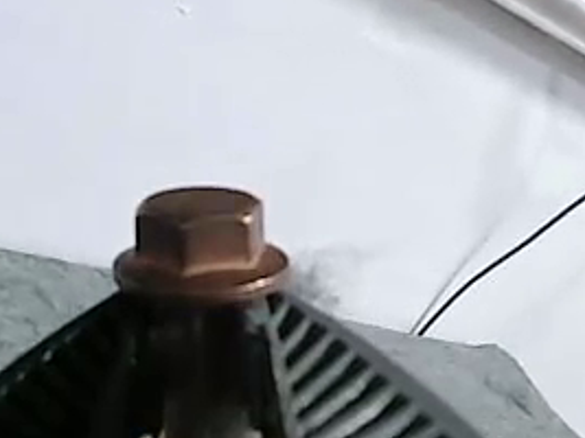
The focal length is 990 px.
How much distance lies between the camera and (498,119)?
676 millimetres

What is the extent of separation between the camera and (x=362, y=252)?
678 millimetres

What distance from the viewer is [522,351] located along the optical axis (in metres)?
0.838

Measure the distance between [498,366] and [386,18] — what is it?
0.331 m

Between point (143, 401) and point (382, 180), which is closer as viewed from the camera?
point (143, 401)

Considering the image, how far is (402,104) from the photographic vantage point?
2.035 feet

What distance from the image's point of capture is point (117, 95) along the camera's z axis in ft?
1.651

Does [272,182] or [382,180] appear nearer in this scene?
[272,182]

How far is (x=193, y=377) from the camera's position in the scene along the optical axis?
0.118 meters

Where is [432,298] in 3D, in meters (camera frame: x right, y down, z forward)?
(0.104, 0.059, 0.747)

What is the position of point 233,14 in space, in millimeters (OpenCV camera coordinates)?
(-31, -108, 516)

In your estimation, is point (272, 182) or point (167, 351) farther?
point (272, 182)

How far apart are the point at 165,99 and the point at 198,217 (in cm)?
41.4

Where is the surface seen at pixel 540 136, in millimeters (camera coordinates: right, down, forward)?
(175, -59, 710)

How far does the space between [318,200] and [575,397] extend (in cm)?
41.7

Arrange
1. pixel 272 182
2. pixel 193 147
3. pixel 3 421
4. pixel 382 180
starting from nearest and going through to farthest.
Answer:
pixel 3 421, pixel 193 147, pixel 272 182, pixel 382 180

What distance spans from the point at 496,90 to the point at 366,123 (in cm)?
10.4

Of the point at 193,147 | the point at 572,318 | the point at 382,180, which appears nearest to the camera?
the point at 193,147

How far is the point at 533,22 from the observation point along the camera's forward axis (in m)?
0.629

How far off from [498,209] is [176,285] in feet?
2.087

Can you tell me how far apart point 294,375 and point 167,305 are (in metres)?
0.017

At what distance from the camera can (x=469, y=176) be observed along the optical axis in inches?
27.30

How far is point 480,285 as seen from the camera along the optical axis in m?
0.760
